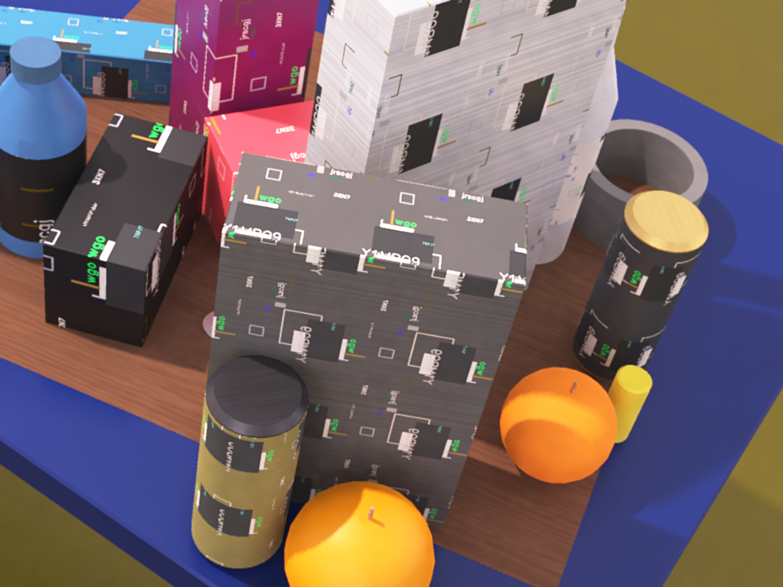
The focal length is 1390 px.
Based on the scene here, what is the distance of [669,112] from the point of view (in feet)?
3.745

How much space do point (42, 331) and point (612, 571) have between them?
38.5cm

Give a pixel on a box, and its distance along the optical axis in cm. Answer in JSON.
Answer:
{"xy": [125, 230], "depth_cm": 85.2}

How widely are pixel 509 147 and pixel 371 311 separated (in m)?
0.182

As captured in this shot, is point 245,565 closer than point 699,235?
Yes

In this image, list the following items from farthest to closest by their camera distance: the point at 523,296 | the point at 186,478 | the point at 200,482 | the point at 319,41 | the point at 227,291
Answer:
the point at 319,41
the point at 523,296
the point at 186,478
the point at 200,482
the point at 227,291

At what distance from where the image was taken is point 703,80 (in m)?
2.443

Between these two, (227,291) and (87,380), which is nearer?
(227,291)

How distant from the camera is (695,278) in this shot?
1.013 m

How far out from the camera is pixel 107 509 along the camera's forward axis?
2.634ft

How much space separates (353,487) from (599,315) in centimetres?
22.8

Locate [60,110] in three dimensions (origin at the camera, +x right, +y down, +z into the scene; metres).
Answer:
(-0.203, -0.112, 0.850)

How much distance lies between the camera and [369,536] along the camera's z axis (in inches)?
28.74

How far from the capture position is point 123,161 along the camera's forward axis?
2.929 ft

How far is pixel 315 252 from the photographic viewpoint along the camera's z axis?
671 mm

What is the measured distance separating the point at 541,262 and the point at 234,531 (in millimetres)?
342

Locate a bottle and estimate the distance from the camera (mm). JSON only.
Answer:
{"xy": [37, 144], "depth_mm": 850}

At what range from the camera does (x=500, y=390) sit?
911mm

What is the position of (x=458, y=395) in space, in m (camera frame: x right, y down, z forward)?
(0.036, 0.055, 0.740)
